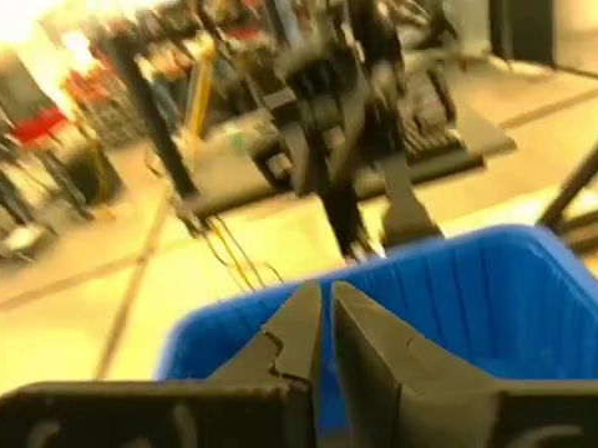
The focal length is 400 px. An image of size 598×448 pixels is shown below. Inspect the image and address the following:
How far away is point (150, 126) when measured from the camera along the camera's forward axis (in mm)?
902

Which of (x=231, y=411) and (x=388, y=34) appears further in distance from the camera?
(x=388, y=34)

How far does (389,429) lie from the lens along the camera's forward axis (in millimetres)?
61

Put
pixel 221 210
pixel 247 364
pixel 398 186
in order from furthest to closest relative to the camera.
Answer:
pixel 221 210
pixel 398 186
pixel 247 364

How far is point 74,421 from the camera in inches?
1.34

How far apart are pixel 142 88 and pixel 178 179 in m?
0.228

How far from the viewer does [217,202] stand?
957 millimetres

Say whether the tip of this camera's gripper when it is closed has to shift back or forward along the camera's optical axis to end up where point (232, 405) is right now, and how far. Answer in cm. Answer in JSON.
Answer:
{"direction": "back", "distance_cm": 7.5}

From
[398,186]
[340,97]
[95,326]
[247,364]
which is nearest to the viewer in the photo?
[247,364]

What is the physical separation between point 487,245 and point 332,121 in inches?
8.35

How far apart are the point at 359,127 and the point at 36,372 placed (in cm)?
274.0

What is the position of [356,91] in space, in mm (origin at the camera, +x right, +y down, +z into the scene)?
(52, -119, 365)

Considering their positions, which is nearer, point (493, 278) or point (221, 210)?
point (493, 278)

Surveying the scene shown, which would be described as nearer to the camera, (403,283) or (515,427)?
(515,427)

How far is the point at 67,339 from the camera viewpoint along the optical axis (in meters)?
2.503

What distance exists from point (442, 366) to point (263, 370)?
1.08 inches

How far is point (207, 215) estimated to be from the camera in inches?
38.06

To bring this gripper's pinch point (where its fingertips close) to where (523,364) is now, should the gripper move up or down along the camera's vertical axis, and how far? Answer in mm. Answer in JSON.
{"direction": "down", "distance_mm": 140}

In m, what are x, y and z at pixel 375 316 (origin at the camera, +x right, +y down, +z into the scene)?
(0.015, 0.019, 0.081)

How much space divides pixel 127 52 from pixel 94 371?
1.976m

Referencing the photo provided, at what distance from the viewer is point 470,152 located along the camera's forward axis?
0.840 m

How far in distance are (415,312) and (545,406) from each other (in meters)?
0.439

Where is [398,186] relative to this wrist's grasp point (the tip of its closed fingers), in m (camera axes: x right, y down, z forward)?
(0.146, -0.079, 0.521)

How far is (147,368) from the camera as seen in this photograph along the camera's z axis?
6.850 feet

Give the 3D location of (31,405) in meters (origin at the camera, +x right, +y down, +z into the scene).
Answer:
(-0.023, 0.016, 0.034)

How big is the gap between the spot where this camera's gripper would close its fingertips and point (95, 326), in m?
2.814

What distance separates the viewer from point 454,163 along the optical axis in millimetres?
841
